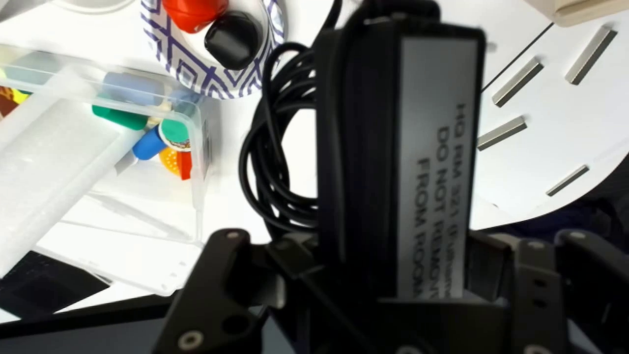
Prompt: Need to know if the brick at column 385, row 148 is further from the camera than the surface at column 85, row 255.
Response: no

Prompt: How far off is the surface at column 175, row 212 from whoever took this picture?
Response: It's 59.9 cm away.

Prompt: The surface at column 476, row 304 and the surface at column 161, row 57: which of them is farther from the lens?
Response: The surface at column 161, row 57, it's more distant.

Prompt: From the viewpoint of this shot, is the surface at column 472, row 240 under 20 cm away?
Response: yes

Prompt: From the camera's point of view, which is nearer: the surface at column 61, row 330 or the surface at column 468, row 176?
Response: The surface at column 468, row 176 is in front.

Prompt: How far is the brick at column 385, row 148 to the surface at column 61, row 330?
Response: About 299.9 cm, straight-line.

